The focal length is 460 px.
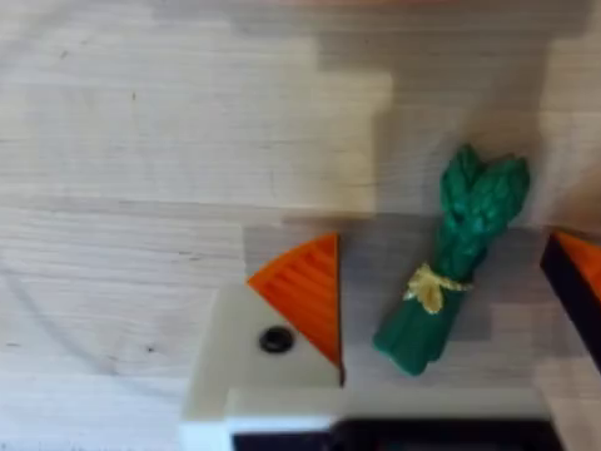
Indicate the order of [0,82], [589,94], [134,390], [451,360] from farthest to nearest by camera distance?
1. [134,390]
2. [451,360]
3. [0,82]
4. [589,94]

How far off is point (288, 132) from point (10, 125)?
11.6 cm

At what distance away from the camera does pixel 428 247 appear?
199 millimetres

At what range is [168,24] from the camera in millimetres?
182

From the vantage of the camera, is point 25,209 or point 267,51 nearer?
point 267,51

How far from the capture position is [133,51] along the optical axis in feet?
0.611

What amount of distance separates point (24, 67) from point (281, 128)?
0.105 meters

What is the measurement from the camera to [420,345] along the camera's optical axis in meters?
0.189

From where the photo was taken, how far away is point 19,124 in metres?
0.200

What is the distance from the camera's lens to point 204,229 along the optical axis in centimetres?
20.7

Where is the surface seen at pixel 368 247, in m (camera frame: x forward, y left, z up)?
(0.202, -0.031, -0.010)

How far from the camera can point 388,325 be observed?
0.199 metres

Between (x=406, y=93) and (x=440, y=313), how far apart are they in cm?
9.1

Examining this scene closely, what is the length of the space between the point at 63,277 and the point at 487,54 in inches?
8.26

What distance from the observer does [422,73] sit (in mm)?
177

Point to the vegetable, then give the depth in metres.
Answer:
(452, 271), 0.179 metres

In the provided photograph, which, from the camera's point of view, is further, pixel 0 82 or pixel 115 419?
pixel 115 419

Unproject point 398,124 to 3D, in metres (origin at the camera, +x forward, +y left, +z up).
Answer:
(0.184, -0.040, 0.041)
